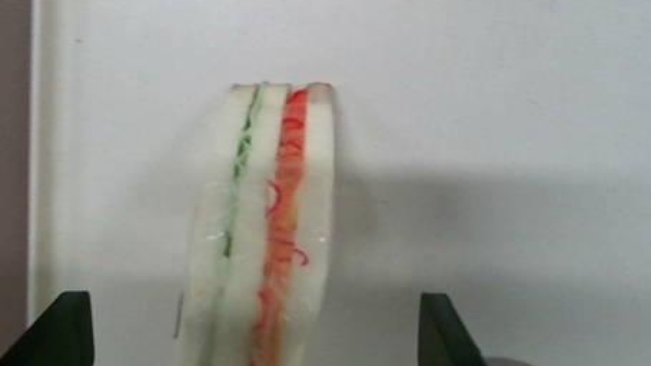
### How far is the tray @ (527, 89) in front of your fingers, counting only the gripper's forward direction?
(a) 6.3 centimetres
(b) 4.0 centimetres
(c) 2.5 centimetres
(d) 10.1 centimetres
(d) 10.1 centimetres

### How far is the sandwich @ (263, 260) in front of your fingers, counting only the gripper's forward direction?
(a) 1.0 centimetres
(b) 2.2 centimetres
(b) 2.2 centimetres

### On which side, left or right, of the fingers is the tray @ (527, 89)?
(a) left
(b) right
(b) right

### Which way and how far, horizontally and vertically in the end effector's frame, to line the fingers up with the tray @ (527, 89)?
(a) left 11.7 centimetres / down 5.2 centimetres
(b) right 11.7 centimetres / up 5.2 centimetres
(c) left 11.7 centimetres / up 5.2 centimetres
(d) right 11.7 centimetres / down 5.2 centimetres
(b) right 11.7 centimetres / up 5.2 centimetres

